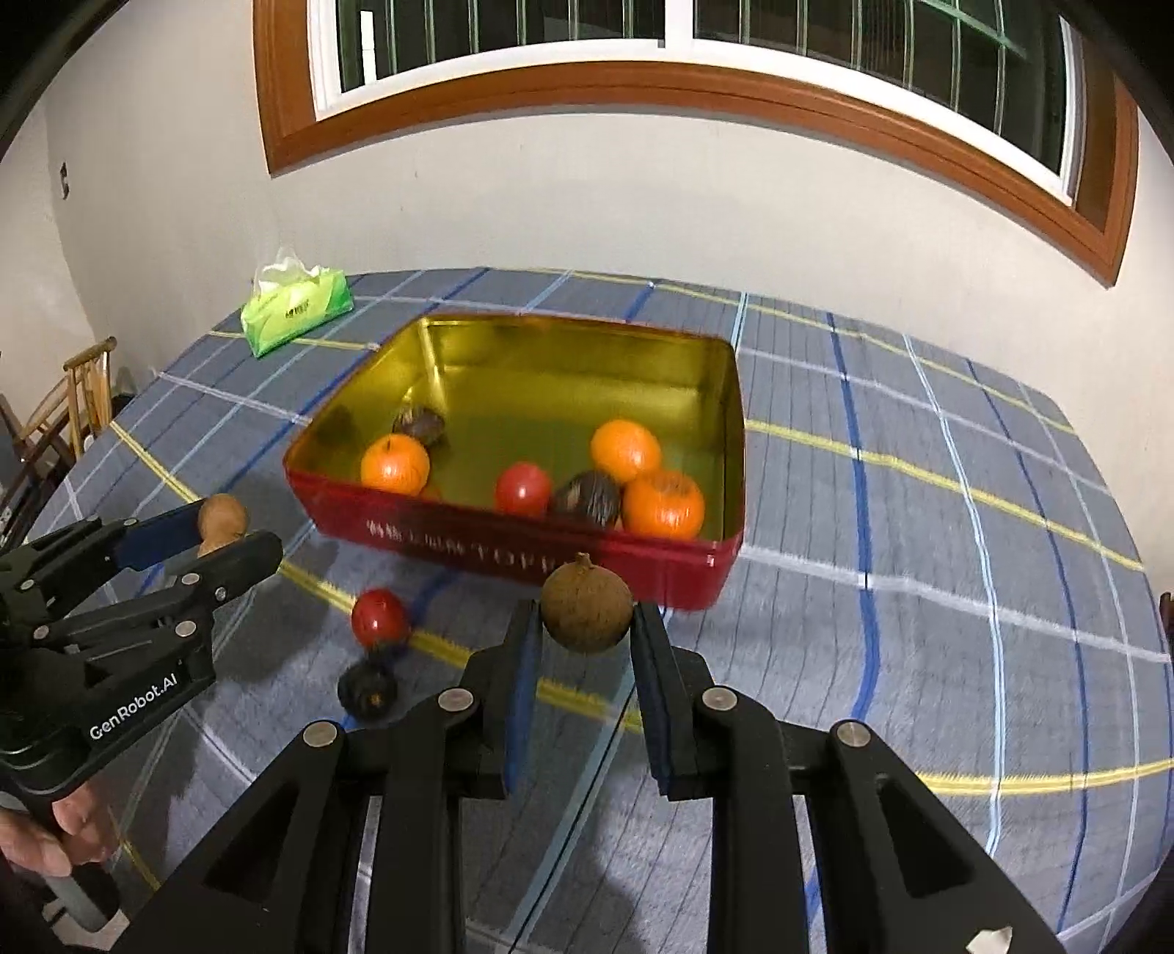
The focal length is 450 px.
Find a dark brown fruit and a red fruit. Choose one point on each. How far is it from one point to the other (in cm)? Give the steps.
Dark brown fruit: at (585, 601), depth ≈ 11.1 cm
Red fruit: at (523, 488), depth ≈ 21.9 cm
Offset across the image ≈ 4.3 cm
Depth offset = 21.9 - 11.1 = 10.8 cm
Straight-line distance = √(offset across the image² + depth offset²) = √(4.3² + 10.8²) = 11.6 cm
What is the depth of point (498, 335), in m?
0.314
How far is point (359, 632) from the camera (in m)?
0.176
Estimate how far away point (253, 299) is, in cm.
37.7
